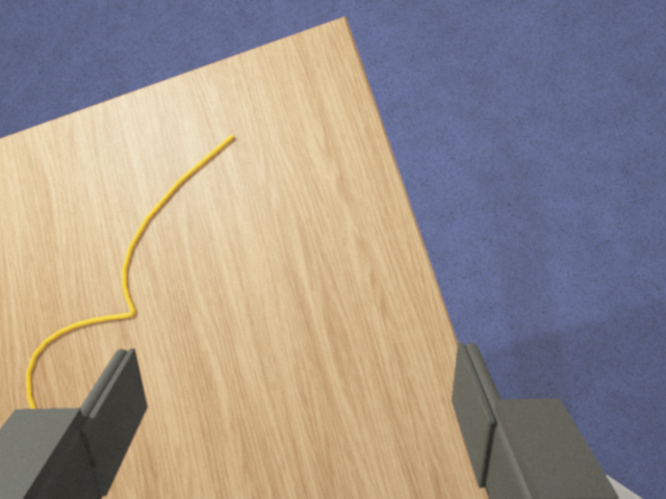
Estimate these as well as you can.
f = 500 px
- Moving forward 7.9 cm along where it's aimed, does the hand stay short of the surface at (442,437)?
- yes
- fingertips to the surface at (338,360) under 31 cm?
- yes
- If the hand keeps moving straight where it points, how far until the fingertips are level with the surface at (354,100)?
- 31.1 cm
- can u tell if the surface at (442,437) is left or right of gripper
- right
